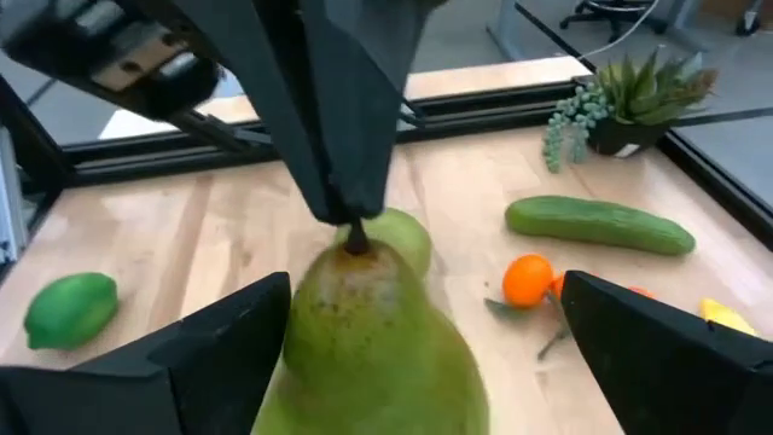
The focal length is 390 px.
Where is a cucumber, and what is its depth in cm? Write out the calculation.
Position in the image: (568, 218)
Endpoints: (507, 209), (691, 236)
Span in the image = sqrt((691 - 507)^2 + (236 - 209)^2) = 186 px
Actual span: about 16.0 cm
Depth = focal length * actual span / span in the image = 390 * 16.0 / 186 = 33.5 cm
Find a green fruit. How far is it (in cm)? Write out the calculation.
Position in the image: (74, 307)
Endpoints: (64, 276), (78, 345)
Span in the image = sqrt((78 - 64)^2 + (345 - 276)^2) = 70 px
Actual span: about 5.7 cm
Depth = focal length * actual span / span in the image = 390 * 5.7 / 70 = 31.8 cm
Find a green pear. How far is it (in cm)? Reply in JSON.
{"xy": [395, 228], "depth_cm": 30.6}
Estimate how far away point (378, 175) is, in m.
0.08
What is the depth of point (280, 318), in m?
0.10
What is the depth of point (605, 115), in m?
0.41
